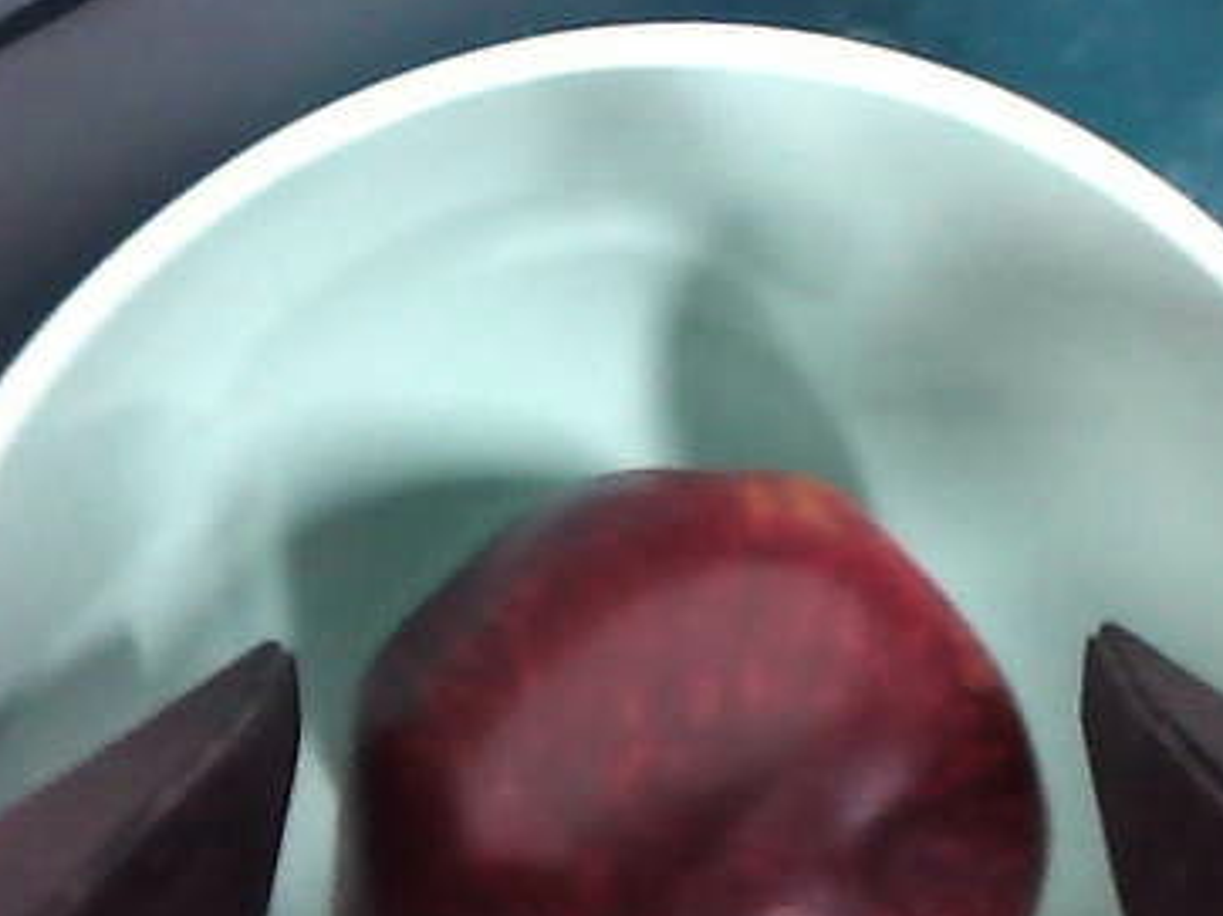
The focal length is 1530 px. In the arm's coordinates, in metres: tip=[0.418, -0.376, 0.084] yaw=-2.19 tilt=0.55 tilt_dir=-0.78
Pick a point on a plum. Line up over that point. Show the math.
Plum: at (704, 833)
Where the gripper would land: (710, 678)
Gap right in the image ≈ -0.002 m
Gap up in the image ≈ -0.010 m
Image right, in the arm's axes = (cos(yaw), sin(yaw)) = (cos(-2.19), sin(-2.19)) = (-0.580, -0.814)
Image up, in the arm's axes = (-sin(yaw), cos(yaw)) = (0.814, -0.580)
Move = gap right × image right + gap up × image up = -0.002 × (-0.580, -0.814) + (-0.010) × (0.814, -0.580) = (-0.007, 0.007) m
New position = tip + move = (0.418, -0.376) + (-0.007, 0.007) = (0.411, -0.369) m
Length of the move = √((-0.007)² + 0.007²) = 0.010 m
Lined up before the move (within 0.02 m)? 0.010 < 0.02, so yes
